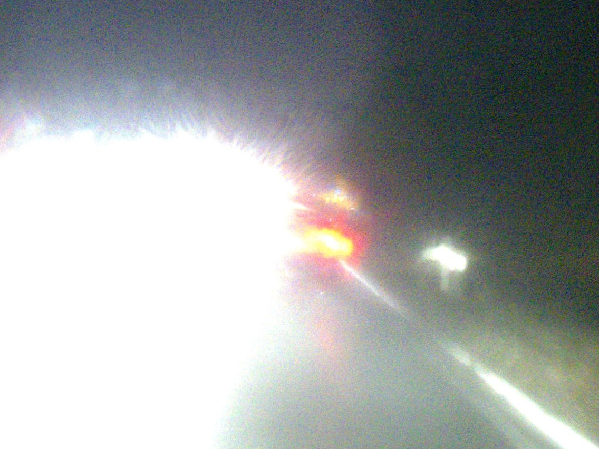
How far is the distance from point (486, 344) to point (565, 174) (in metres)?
36.8

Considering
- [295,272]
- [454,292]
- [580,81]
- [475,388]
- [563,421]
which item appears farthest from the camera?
[580,81]

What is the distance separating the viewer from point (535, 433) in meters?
12.1

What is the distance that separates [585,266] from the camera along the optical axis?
39538 millimetres

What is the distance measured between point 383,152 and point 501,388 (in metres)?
53.9

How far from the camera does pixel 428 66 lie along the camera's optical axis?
57.9 metres

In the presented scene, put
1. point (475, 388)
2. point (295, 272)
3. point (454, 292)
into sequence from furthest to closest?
point (295, 272), point (454, 292), point (475, 388)

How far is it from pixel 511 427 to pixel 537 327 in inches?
234

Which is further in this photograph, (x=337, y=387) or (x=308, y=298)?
(x=308, y=298)

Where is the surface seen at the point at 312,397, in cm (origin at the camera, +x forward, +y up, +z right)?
(1392, -132, 10)

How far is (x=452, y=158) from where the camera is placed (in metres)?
68.1

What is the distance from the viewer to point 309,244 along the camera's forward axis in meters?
28.6

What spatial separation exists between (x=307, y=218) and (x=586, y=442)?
58.1ft

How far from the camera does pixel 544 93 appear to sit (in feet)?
177

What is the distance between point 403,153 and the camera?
224ft

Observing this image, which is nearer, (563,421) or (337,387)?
(563,421)

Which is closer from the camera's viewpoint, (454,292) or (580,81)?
(454,292)

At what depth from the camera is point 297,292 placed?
1132 inches

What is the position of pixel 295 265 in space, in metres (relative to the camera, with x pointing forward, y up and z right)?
(28.66, -0.66, -0.06)

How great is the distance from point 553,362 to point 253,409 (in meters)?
2.87

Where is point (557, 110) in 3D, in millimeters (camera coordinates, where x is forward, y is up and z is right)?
(54197, 3379, 7739)

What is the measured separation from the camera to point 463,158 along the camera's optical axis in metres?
68.5

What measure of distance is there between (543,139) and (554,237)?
914 cm
